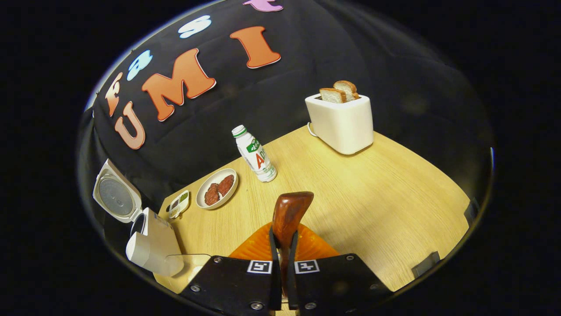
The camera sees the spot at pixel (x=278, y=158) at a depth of 19.8 inches.
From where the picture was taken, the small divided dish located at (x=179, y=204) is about 19.8 inches away.
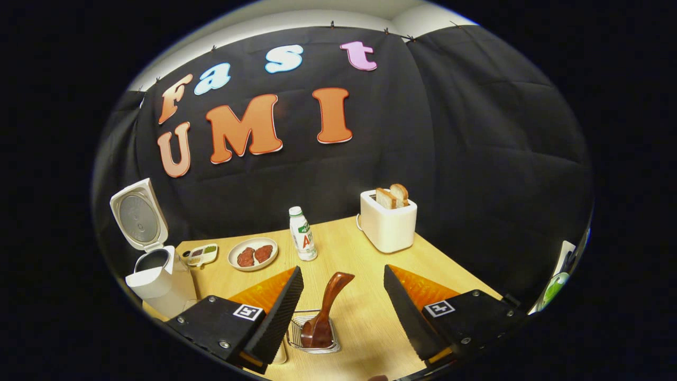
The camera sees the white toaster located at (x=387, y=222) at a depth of 16.7 inches.
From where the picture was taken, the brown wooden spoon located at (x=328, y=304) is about 7.8 inches away.
